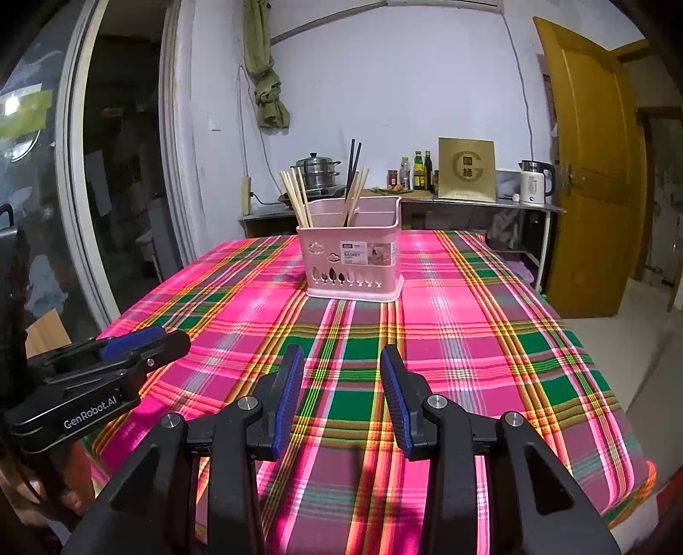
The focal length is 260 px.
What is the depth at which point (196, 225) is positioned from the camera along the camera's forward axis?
3.932ft

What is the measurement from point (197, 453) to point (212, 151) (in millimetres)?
1484

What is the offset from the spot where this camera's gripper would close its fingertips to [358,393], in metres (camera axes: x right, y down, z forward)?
(0.016, 0.062, 0.099)

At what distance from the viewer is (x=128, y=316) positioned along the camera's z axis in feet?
1.305

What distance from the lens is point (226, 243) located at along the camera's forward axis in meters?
0.801

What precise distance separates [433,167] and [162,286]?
1.575m

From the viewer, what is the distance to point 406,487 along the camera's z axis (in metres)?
0.138

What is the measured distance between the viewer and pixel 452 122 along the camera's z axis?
1.315 meters

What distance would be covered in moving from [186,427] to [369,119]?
70.99 inches

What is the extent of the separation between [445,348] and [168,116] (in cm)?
155.5

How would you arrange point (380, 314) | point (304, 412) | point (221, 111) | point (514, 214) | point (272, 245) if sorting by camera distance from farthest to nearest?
point (514, 214), point (221, 111), point (272, 245), point (380, 314), point (304, 412)

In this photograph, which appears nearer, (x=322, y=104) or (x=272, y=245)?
(x=272, y=245)

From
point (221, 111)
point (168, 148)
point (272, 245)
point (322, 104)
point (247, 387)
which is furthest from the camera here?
point (322, 104)

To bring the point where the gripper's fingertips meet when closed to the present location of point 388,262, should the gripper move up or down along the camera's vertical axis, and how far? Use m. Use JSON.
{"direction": "up", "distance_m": 0.069}

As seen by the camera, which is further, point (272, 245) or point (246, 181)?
point (246, 181)

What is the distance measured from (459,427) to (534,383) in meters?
0.211

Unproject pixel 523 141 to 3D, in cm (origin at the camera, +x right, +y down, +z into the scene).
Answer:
(119.4, -94.3, 120.7)

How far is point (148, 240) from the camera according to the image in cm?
200.5

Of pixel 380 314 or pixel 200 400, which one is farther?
pixel 380 314

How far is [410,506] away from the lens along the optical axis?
12.4 centimetres

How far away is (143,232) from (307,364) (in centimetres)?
322.9

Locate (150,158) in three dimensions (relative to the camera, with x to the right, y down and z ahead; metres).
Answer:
(-2.050, -1.389, 2.036)

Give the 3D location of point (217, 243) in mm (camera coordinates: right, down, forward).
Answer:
(-670, -235, 1312)

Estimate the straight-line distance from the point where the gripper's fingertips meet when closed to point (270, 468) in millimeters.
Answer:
120

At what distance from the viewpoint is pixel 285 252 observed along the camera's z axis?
2.069 ft

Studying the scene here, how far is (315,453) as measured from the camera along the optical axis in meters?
0.174

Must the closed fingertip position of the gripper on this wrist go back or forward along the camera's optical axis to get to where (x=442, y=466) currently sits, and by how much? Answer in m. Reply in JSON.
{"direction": "back", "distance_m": 0.079}
